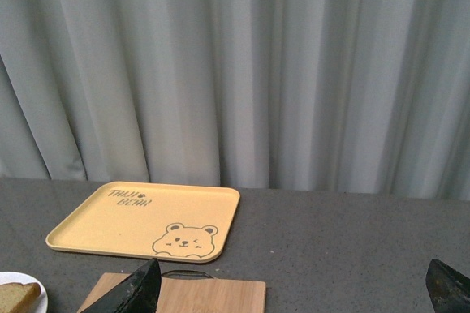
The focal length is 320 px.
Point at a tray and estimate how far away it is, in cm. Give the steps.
Pixel: (165, 222)
Opposite edges: (67, 216), (229, 226)
Size in the image = sqrt((229 - 67)^2 + (226 - 216)^2) = 162 px
Physical size: about 30.7 cm
Depth = focal length * physical size / size in the image = 320 * 30.7 / 162 = 60.6 cm
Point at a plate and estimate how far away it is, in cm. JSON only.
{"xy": [36, 312], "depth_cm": 40.5}
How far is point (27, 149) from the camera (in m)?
0.716
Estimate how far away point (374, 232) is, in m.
0.583
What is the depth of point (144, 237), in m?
0.567
